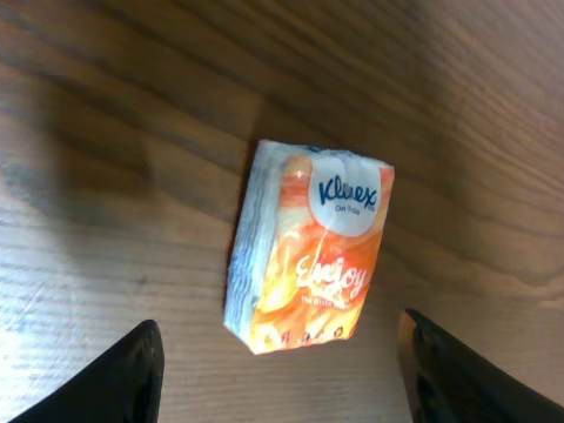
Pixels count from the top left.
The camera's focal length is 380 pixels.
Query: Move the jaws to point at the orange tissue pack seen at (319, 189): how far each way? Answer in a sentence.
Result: For the TCP to aim directly at the orange tissue pack seen at (319, 189), the required in-plane correction is 16 mm right and 25 mm up.
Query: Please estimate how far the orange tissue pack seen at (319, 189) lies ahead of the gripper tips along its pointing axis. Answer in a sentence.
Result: In the pointing direction, the distance still to close between the jaws and the orange tissue pack seen at (319, 189) is 44 mm.
